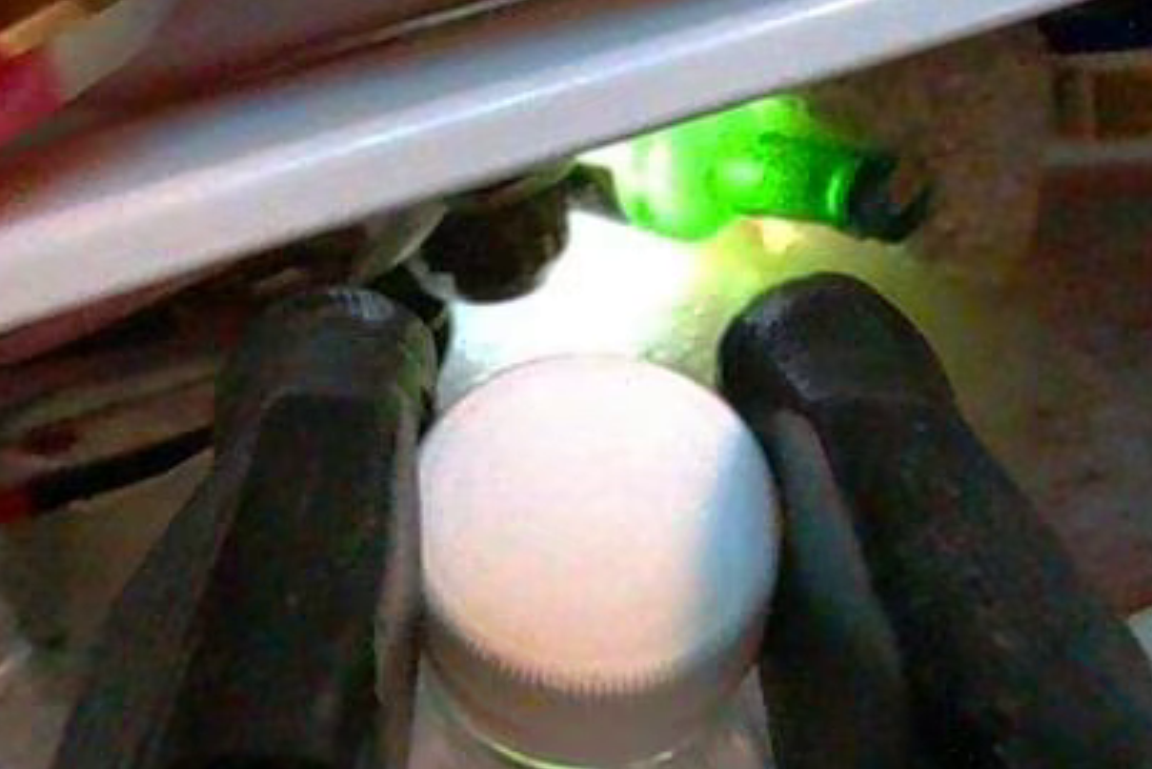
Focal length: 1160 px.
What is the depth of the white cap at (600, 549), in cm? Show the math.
True span: about 2.8 cm
Opposite edges: (600, 358), (600, 764)
Span in pixels = 764 - 358 = 406 px
Depth = focal length * true span / span in pixels = 1160 * 2.8 / 406 = 8.0 cm
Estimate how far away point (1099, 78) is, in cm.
42.3
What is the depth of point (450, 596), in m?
0.075
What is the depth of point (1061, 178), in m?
0.415
